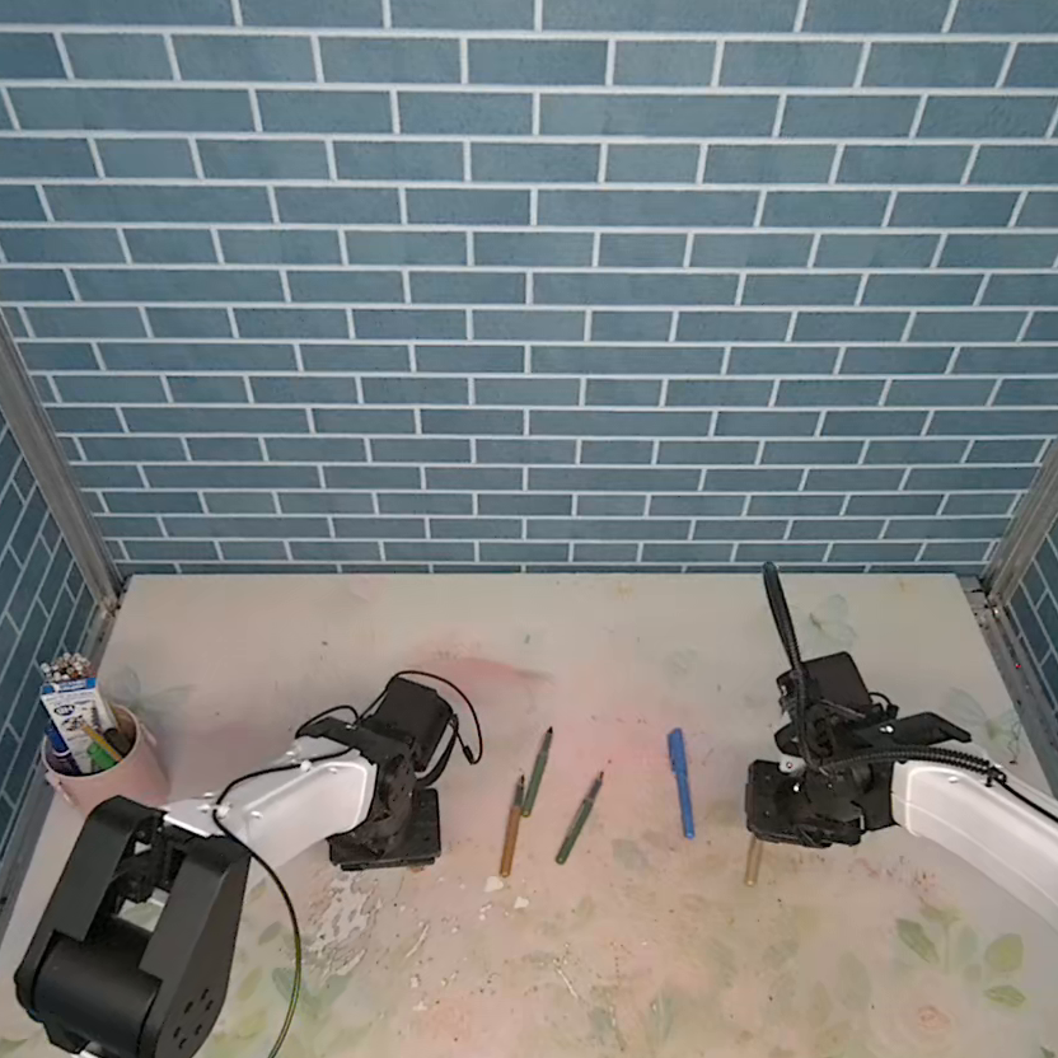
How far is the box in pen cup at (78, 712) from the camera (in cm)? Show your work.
Physical size ≈ 11.6 cm
Endpoints: (57, 655), (99, 769)
Size in the image = √((99 − 57)² + (769 − 655)²) = 121 px
Focal length ≈ 940 px
Depth = focal length × physical size ÷ size in the image = 940 × 11.6 ÷ 121 = 90.1 cm
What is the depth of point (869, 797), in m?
0.672
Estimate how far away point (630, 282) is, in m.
0.950
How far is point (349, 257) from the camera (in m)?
0.933
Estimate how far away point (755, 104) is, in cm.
82.2
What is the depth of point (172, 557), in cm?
124.8
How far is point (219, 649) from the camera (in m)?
1.171
